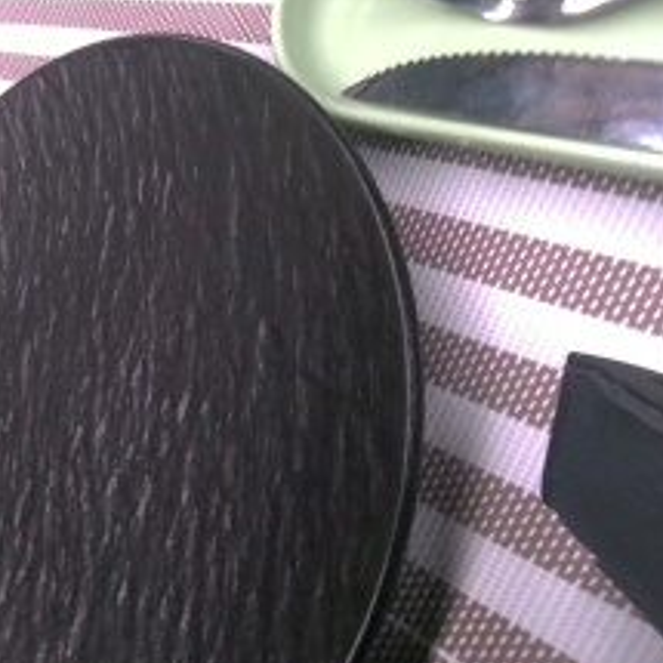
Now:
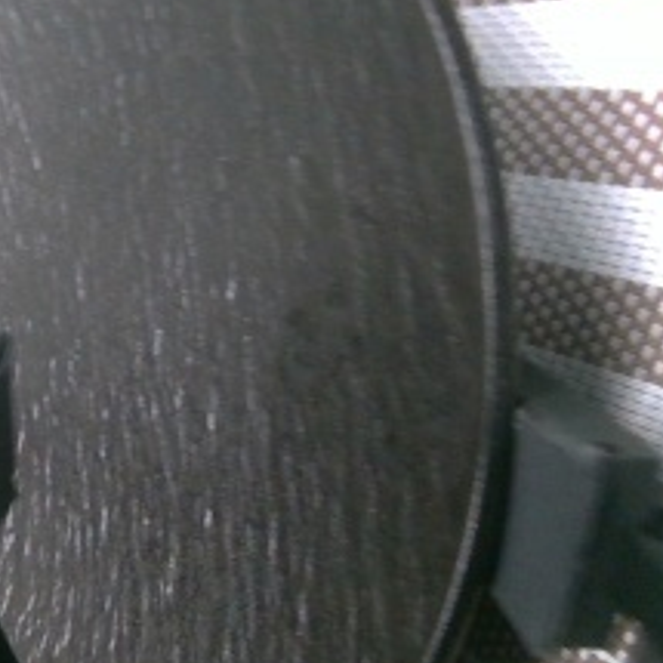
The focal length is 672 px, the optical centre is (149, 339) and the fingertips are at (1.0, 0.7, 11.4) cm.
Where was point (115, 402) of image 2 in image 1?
[41, 476]
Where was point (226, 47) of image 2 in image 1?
[221, 226]
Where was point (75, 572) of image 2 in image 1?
out of view
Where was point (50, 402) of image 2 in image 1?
out of view
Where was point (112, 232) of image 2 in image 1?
[71, 330]
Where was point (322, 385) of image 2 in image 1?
[254, 494]
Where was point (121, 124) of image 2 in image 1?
[103, 245]
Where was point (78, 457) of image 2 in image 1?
out of view
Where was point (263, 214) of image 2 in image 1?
[225, 356]
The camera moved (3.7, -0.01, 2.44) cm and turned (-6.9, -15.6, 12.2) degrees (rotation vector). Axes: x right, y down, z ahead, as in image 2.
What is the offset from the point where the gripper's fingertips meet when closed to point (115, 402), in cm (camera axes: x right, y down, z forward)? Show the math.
In image 1: (41, 476)
Lens distortion: small
Corrected for the turn = (41, 476) rotated by (6.9, 15.6, -12.2) degrees = (247, 393)
Parallax in x = 247 - 115 = 132 px
Pixels from centre = 247 - 149 = 98 px
Depth = (focal length × move right - pixels from centre × move ahead) / parallax = (672 × 3.7 - 98 × 2.44) / 132 = (2486.4 - 239.12) / 132 = 2247.28 / 132 = 17.0 cm
Right of the camera = (x - centre x) × depth / focal length = (115 - 149) × 17.0 / 672 = -0.9 cm
Down from the camera = (y - centre y) × depth / focal length = (402 - 339) × 17.0 / 672 = 1.6 cm
Offset = (right, down, depth) - fingertips = (-0.9, 1.6, 17.0) - (1.0, 0.7, 11.4) = (-1.9, 0.9, 5.6) cm
Between the fingers? no
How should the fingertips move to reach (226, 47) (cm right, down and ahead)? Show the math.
In image 1: (221, 226)
Lens distortion: small
Corrected for the turn = (221, 226) rotated by (6.9, 15.6, -12.2) degrees = (382, 96)
Parallax in x = 382 - 226 = 156 px
Pixels from centre = 382 - 149 = 233 px
Depth = (focal length × move right - pixels from centre × move ahead) / parallax = (672 × 3.7 - 233 × 2.44) / 156 = (2486.4 - 568.52) / 156 = 1917.88 / 156 = 12.3 cm
Right of the camera = (x - centre x) × depth / focal length = (226 - 149) × 12.3 / 672 = 1.4 cm
Down from the camera = (y - centre y) × depth / focal length = (47 - 339) × 12.3 / 672 = -5.3 cm
Offset = (right, down, depth) - fingertips = (1.4, -5.3, 12.3) - (1.0, 0.7, 11.4) = (0.4, -6.0, 0.9) cm
Between the fingers? no
